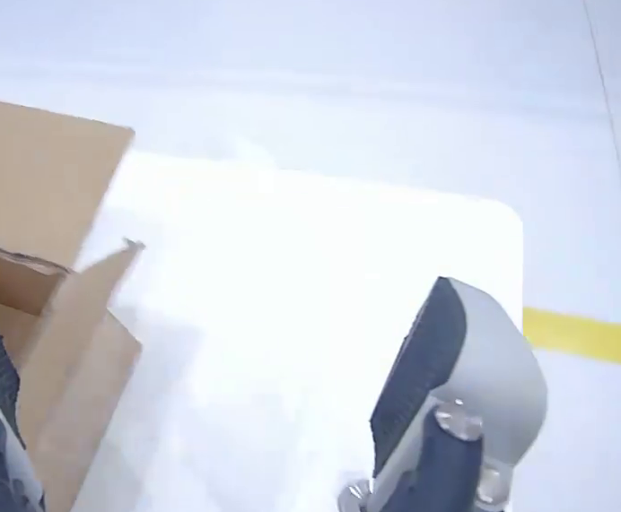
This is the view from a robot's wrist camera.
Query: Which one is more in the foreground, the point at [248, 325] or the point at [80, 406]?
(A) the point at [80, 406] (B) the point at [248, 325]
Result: (A) the point at [80, 406]
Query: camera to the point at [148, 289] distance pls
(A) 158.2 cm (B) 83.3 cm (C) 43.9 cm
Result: (C) 43.9 cm
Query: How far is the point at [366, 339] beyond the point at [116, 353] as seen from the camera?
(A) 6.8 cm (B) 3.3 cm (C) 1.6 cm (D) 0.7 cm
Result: (A) 6.8 cm
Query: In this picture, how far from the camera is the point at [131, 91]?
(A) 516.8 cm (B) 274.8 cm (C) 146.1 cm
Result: (C) 146.1 cm
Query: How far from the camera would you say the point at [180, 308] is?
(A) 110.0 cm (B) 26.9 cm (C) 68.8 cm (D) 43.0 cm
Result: (D) 43.0 cm
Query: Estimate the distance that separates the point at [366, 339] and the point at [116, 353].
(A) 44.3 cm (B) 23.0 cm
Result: (B) 23.0 cm
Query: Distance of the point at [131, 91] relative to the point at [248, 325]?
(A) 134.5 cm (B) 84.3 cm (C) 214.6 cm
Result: (A) 134.5 cm
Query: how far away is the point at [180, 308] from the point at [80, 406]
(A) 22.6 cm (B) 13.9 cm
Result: (B) 13.9 cm
